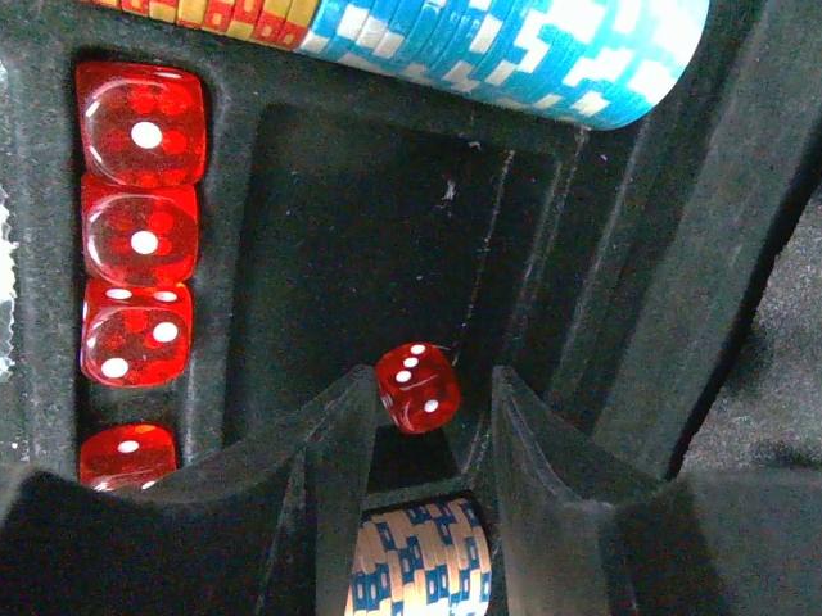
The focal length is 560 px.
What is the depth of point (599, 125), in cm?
11.6
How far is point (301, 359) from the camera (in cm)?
13.8
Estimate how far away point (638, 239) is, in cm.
12.4
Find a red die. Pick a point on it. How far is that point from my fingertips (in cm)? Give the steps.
Where the fingertips would meet: at (429, 375), depth ≈ 14.9 cm
Red die: at (139, 99), depth ≈ 8.5 cm
Forward = object depth − fingertip depth = 8.5 − 14.9 = -6.4 cm
Right of the fingertips ≈ -4.2 cm
Down from the fingertips ≈ -5.0 cm
Straight-line distance = √(forward² + right² + down²) = √((-6.4)² + (-4.2)² + (-5.0)²) = 9.1 cm
